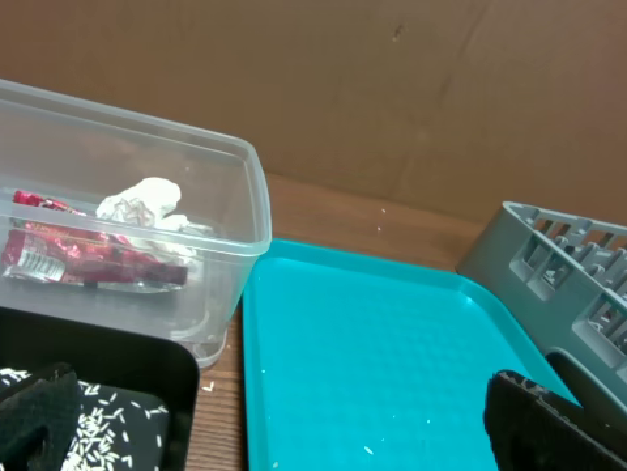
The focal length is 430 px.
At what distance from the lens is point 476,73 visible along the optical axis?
23.58 inches

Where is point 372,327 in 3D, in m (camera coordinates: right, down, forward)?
(0.055, 0.086, 0.400)

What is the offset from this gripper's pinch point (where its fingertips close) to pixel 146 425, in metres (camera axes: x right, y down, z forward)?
(-0.091, 0.078, 0.148)

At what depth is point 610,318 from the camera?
0.401 meters

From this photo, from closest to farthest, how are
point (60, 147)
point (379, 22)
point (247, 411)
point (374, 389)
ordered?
point (247, 411)
point (374, 389)
point (60, 147)
point (379, 22)

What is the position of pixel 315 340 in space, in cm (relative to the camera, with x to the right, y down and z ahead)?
(0.1, 8.9, 35.8)

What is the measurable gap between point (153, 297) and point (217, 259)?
50 millimetres

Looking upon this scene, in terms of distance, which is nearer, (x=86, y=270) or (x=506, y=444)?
(x=506, y=444)

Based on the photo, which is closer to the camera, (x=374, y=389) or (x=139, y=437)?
(x=139, y=437)

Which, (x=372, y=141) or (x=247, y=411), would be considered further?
(x=372, y=141)

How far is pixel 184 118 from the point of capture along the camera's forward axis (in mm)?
563

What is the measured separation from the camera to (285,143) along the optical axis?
60.6cm

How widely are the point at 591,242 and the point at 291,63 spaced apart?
479 mm

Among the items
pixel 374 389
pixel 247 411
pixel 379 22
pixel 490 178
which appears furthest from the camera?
pixel 490 178

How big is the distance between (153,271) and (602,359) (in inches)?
15.48

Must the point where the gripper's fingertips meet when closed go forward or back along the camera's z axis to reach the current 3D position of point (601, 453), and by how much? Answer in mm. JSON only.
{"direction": "back", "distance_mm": 29}

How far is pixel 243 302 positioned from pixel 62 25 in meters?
0.409

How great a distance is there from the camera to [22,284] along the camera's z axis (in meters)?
0.231

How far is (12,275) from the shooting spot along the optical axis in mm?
227

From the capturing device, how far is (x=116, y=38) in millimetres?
498

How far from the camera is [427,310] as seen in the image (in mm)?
455

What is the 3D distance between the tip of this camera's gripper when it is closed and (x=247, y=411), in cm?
19.1

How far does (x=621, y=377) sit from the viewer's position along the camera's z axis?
378 millimetres

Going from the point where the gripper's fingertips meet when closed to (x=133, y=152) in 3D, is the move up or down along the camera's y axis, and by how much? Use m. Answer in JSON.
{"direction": "up", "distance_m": 0.110}

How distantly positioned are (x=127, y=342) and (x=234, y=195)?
0.184 meters

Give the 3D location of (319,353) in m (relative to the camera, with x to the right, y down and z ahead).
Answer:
(0.004, 0.096, 0.347)

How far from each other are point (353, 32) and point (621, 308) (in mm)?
419
